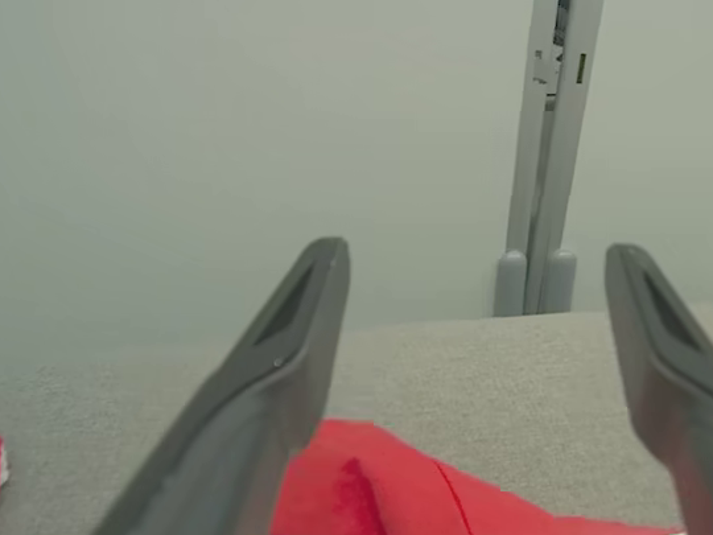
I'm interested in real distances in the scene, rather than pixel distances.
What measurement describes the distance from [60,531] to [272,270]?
0.516m

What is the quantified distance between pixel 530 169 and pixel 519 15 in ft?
0.617

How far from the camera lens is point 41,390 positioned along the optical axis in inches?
15.86

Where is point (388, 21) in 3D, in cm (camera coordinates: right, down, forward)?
(3.5, -26.6, 68.4)

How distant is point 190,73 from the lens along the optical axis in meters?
0.694

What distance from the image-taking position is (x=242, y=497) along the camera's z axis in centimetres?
7.1

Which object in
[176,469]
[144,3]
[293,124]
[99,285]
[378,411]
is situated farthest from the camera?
[99,285]

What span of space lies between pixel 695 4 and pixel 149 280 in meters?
0.720

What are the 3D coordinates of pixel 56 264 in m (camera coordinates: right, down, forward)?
(-0.333, -0.005, 0.782)

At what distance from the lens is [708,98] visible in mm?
743

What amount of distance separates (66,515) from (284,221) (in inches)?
19.57

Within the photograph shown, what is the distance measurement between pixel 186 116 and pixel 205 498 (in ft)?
2.270

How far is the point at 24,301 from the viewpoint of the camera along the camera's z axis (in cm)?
80.0

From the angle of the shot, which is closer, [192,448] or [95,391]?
[192,448]

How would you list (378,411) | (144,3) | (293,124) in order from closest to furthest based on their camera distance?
1. (378,411)
2. (144,3)
3. (293,124)

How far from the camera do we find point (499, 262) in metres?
0.834

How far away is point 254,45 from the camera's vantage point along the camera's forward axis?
2.248ft

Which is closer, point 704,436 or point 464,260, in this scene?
point 704,436

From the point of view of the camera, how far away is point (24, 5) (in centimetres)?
65.3

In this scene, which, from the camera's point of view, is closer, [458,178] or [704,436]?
[704,436]

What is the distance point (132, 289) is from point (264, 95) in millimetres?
282

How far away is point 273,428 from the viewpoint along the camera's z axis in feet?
0.255

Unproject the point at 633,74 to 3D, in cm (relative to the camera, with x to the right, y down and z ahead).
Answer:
(33.2, -23.3, 72.4)
